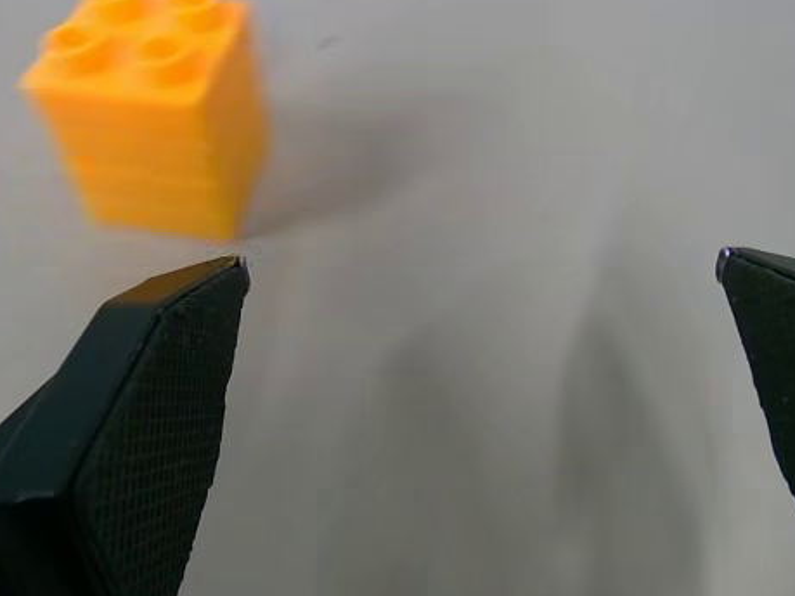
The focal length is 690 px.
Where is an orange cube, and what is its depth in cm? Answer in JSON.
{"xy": [149, 99], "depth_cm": 11.8}
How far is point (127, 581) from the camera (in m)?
0.061
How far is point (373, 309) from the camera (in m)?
0.135
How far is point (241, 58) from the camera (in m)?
0.132
